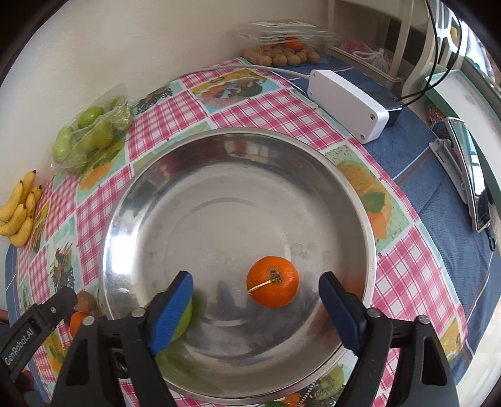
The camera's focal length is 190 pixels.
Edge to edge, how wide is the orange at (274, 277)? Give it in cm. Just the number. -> 3.6
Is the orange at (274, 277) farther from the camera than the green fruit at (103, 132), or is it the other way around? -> green fruit
